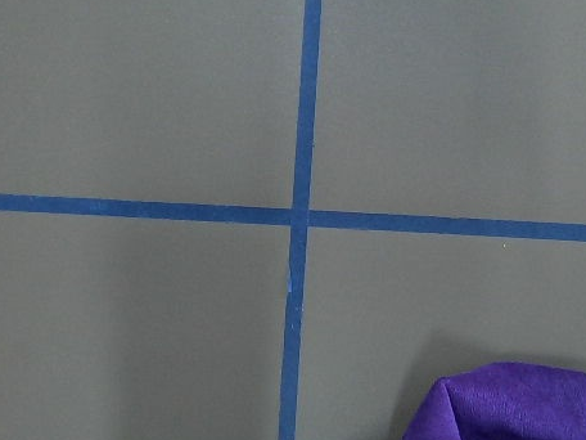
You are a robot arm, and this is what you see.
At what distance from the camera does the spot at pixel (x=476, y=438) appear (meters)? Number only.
0.316
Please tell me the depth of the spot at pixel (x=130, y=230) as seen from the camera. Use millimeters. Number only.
361
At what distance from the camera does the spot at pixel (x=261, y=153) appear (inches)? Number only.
14.1
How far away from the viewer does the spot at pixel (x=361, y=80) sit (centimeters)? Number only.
35.4
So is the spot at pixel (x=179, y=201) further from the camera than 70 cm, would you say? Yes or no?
no
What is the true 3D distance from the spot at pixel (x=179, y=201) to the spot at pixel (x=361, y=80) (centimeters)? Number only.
13.0
